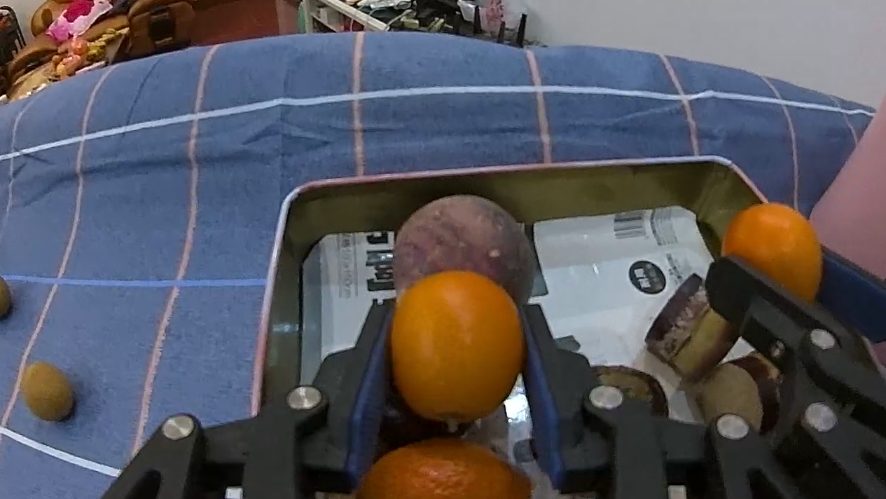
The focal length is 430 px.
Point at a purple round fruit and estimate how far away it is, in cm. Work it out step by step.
Pixel: (457, 231)
Edge pixels: (396, 240), (532, 253)
Size in pixels = √((532 − 396)² + (253 − 240)²) = 137 px
Physical size ≈ 4.5 cm
Distance from the camera = focal length × physical size / size in pixels = 430 × 4.5 / 137 = 14.1 cm
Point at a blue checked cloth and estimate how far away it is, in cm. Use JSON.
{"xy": [122, 196], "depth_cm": 18.6}
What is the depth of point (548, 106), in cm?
20.6
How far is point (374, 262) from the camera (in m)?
0.17
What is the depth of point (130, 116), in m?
0.19
